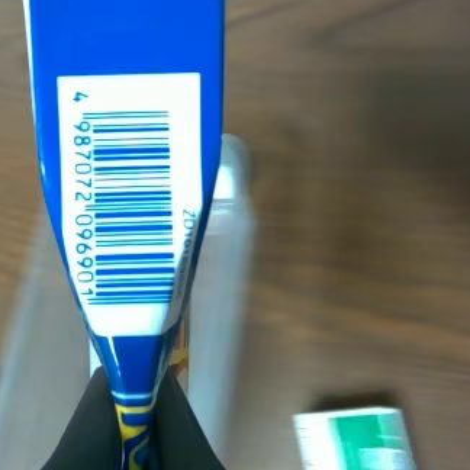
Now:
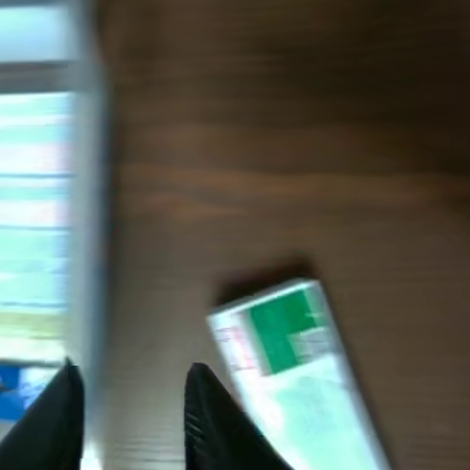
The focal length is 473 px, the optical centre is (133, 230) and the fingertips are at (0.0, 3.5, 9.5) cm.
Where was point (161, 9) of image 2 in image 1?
[299, 179]
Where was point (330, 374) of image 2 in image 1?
out of view
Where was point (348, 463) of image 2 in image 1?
out of view
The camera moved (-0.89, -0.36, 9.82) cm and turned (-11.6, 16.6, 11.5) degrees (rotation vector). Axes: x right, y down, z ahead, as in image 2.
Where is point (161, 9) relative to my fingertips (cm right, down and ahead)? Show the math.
Match in image 1: (299, 179)
Lens distortion: small
Without the rotation = (299, 179) rotated by (11.6, -16.6, -11.5) degrees = (138, 65)
Parallax in y = 65 - 9 = 56 px
Pixels from centre = 65 - 230 = -165 px
Depth = (focal length × move down - pixels from centre × move ahead) / parallax = (473 × (-0.36) - (-165) × 9.82) / 56 = (-170.28 - (-1620.3)) / 56 = 1450.02 / 56 = 25.9 cm
Right of the camera = (x - centre x) × depth / focal length = (161 - 133) × 25.9 / 473 = 1.5 cm
Down from the camera = (y - centre y) × depth / focal length = (9 - 230) × 25.9 / 473 = -12.1 cm
Offset = (right, down, depth) - fingertips = (1.5, -12.1, 25.9) - (0.0, 3.5, 9.5) = (1.5, -15.6, 16.4) cm
Between the fingers? no
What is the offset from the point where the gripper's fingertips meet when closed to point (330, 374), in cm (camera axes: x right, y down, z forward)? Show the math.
Match in image 1: out of view, so can't triangulate
Estimated depth ≈ 22.3 cm
Right of the camera ≈ 9.4 cm
Down from the camera ≈ 6.9 cm
Offset = (right, down, depth) - fingertips = (9.4, 6.9, 22.3) - (0.0, 3.5, 9.5) = (9.4, 3.4, 12.8) cm
Between the fingers? no
